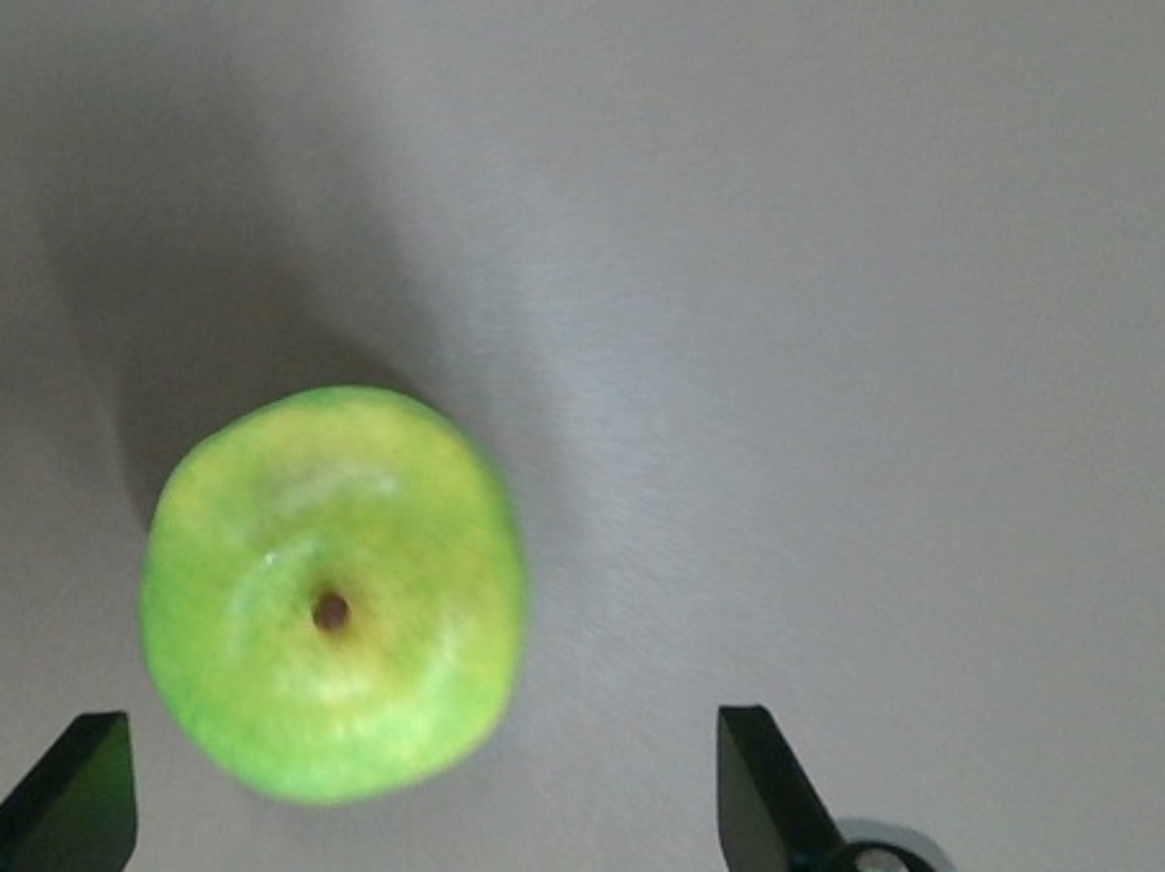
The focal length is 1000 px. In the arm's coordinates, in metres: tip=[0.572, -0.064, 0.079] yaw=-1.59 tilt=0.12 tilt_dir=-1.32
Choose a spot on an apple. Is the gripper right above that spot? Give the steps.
Apple: at (332, 596)
Going straight down, the gripper lands at: (424, 717)
Error right in the image ≈ -0.015 m
Error up in the image ≈ 0.022 m
Image right, in the arm's axes = (cos(yaw), sin(yaw)) = (cos(-1.59), sin(-1.59)) = (-0.019, -1.000)
Image up, in the arm's axes = (-sin(yaw), cos(yaw)) = (1.000, -0.019)
Move = error right × image right + error up × image up = -0.015 × (-0.019, -1.000) + 0.022 × (1.000, -0.019) = (0.022, 0.015) m
Goal = tip + move = (0.572, -0.064) + (0.022, 0.015) = (0.594, -0.049) m
Distance to move = √(0.022² + 0.015²) = 0.027 m
Lined up (within 0.02 m)? 0.027 ≥ 0.02, so no
